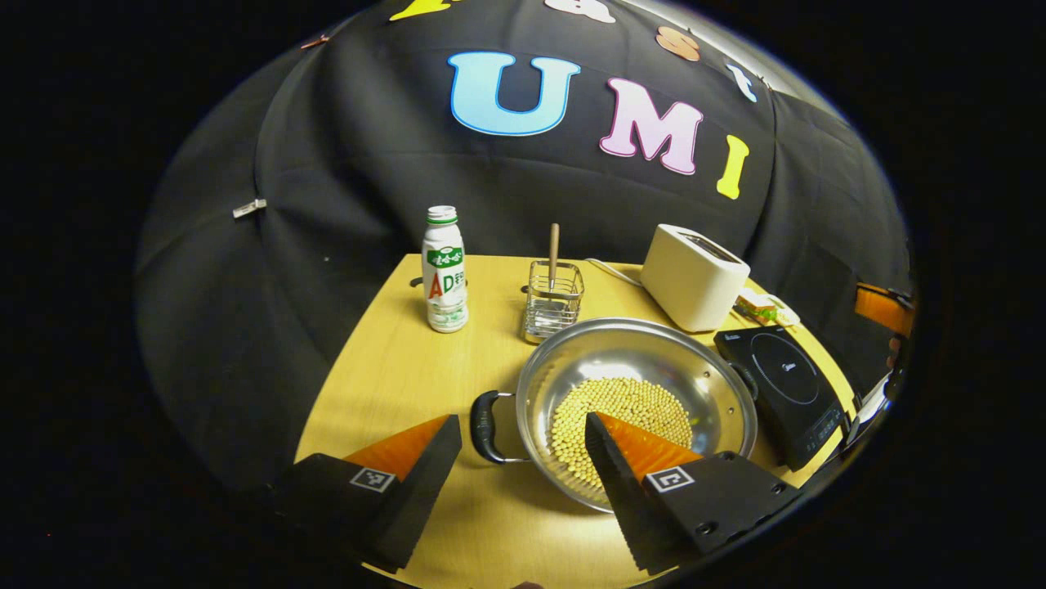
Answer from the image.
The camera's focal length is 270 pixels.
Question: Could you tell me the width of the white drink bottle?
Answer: The white drink bottle: about 2.1 inches.

